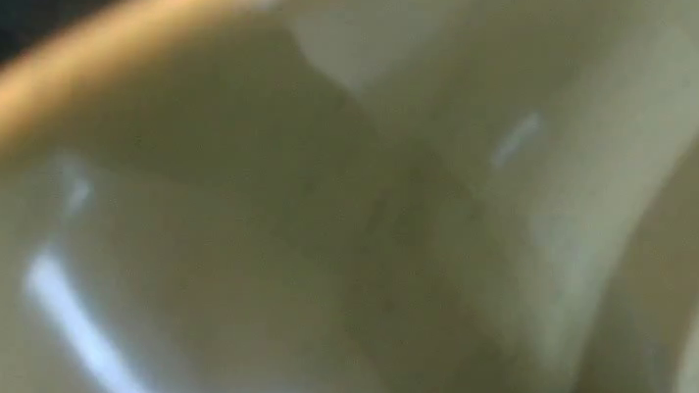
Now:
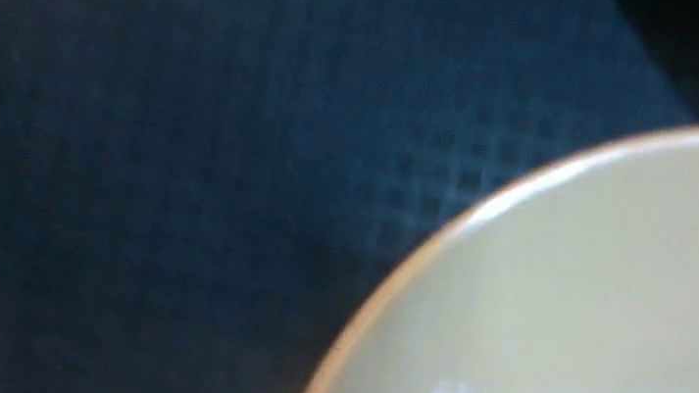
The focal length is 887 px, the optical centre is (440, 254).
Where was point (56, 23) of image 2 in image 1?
out of view
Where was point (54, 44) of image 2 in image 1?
out of view
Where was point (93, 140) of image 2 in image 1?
out of view
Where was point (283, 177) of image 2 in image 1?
out of view
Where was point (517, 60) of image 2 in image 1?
out of view
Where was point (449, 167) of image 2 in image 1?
out of view
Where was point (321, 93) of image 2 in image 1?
out of view
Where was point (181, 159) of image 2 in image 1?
out of view
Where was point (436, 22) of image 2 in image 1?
out of view
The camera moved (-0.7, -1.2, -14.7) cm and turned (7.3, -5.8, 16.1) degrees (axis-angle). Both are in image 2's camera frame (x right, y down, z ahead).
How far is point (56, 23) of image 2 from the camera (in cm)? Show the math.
Same point in image 1: out of view, so can't triangulate
Estimated depth ≈ 26.5 cm
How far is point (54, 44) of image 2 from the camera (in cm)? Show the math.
Same point in image 1: out of view, so can't triangulate
Estimated depth ≈ 26.5 cm
